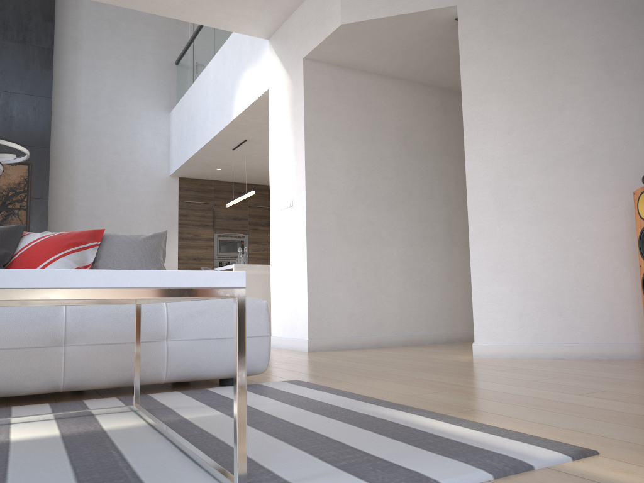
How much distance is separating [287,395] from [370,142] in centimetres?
324

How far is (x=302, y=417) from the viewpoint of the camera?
1.81 meters

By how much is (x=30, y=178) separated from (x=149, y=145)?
1.86 m

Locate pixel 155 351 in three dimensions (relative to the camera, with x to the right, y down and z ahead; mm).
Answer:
(-728, 479, 2433)

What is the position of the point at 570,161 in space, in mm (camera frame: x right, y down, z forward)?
(1644, -530, 3685)

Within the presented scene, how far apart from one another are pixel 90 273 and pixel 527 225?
129 inches

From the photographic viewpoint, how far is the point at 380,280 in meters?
4.95

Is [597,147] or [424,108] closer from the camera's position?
[597,147]

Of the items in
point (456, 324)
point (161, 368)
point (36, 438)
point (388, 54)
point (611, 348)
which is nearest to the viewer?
point (36, 438)

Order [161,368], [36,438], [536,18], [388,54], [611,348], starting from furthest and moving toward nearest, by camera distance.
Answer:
1. [388,54]
2. [536,18]
3. [611,348]
4. [161,368]
5. [36,438]

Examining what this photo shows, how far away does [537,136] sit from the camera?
3.76 m

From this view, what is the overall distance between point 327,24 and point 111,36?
18.8 feet

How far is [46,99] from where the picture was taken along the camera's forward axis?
7.95 meters

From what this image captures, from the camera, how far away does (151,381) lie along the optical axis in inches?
96.0

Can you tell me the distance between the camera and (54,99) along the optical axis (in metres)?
8.30

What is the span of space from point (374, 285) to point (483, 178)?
1503 millimetres

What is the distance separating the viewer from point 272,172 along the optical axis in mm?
5310

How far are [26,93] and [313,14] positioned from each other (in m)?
5.16

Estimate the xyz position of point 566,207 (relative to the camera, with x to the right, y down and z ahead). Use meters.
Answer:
(1.60, -0.23, 3.66)

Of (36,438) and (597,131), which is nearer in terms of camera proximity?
(36,438)

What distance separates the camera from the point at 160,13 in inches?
196

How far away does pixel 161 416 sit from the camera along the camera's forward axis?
188 cm
